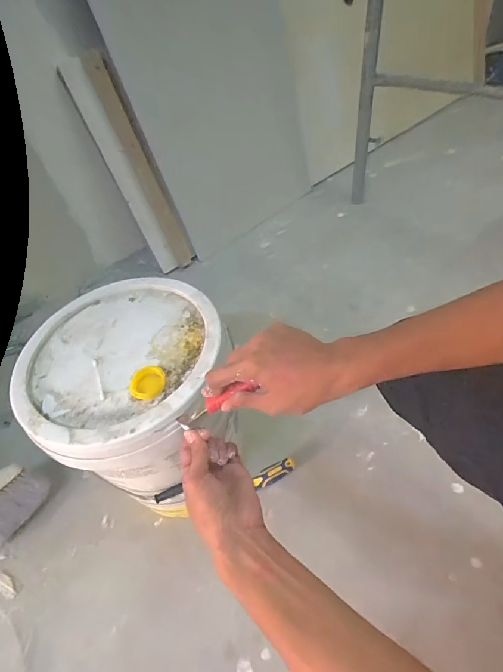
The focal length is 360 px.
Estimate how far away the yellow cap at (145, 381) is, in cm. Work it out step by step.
Edges: (129, 383), (166, 383)
Real span ≈ 4.6 cm
Span in pixels = 166 - 129 = 37 px
Depth = focal length × real span / span in pixels = 360 × 4.6 / 37 = 44.8 cm
